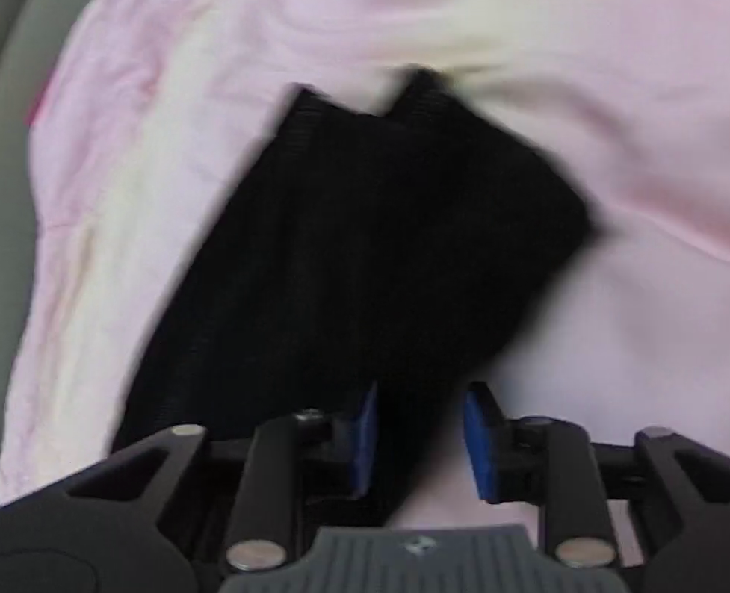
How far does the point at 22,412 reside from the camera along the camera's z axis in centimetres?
74.2

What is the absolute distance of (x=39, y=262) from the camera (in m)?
0.703

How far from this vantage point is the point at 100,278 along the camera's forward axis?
1.871ft

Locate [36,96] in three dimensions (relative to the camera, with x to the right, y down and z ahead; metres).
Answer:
(-0.691, -0.392, 0.956)

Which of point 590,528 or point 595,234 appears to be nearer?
point 590,528

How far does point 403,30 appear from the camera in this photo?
0.260m

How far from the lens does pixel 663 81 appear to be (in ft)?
0.478

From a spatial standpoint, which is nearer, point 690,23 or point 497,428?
point 497,428

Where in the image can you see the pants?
[370, 243]

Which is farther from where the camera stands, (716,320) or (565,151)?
(565,151)

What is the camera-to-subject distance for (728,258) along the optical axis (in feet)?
0.395

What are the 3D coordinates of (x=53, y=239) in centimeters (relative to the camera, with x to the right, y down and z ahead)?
(-43.4, -7.1, 68.5)

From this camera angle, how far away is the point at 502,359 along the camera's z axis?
155mm

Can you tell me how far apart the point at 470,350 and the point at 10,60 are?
47.25 inches

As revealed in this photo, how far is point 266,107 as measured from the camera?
0.343 meters

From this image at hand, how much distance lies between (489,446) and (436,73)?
0.175 metres

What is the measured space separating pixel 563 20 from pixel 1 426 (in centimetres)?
139.6

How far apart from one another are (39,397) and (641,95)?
0.775 meters
